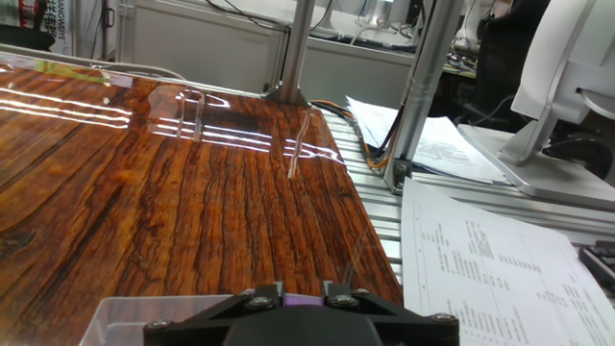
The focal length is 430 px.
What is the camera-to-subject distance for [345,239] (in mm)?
438

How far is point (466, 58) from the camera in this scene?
276.5 cm

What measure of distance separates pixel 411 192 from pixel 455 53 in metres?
2.537

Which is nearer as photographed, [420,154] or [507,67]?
[420,154]

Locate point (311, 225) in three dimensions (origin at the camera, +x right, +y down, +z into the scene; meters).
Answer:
(0.002, 0.058, 0.449)

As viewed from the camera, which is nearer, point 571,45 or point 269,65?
point 571,45

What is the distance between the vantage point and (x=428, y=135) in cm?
81.1

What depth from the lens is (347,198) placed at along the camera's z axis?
0.523 m

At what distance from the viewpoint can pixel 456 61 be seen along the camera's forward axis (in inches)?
102.64

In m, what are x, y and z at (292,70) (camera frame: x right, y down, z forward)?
(-0.033, -0.182, 0.801)

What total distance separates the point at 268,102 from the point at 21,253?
528 millimetres

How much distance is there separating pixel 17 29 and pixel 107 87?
2.137 m

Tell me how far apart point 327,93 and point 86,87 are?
5.263 feet

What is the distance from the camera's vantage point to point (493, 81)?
6.748 feet

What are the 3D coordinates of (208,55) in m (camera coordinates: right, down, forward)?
(-0.494, -0.550, 2.102)

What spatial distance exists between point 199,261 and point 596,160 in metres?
0.789

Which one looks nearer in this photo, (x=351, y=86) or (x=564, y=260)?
(x=564, y=260)

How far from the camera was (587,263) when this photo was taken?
0.496 m

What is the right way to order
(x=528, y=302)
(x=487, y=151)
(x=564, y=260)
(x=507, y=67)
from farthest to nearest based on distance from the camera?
(x=507, y=67) > (x=487, y=151) > (x=564, y=260) > (x=528, y=302)

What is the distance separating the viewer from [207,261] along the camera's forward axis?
1.190ft

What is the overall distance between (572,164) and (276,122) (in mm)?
552

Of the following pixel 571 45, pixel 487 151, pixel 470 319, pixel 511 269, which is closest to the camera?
pixel 470 319

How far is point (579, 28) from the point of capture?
0.642 metres
